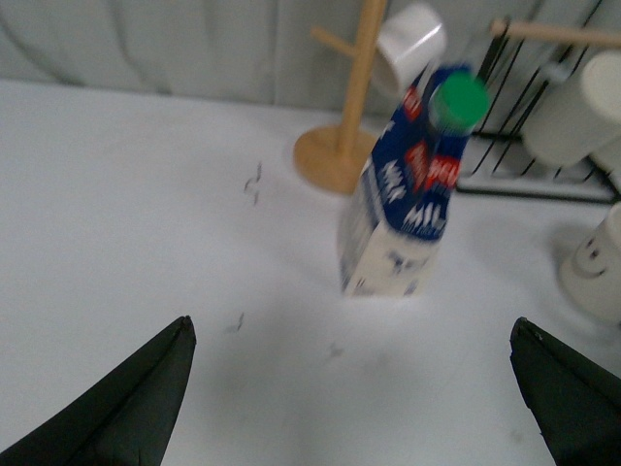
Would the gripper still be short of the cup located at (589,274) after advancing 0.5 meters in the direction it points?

nope

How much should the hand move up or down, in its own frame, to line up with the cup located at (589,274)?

0.144 meters down

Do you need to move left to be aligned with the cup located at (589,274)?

nope

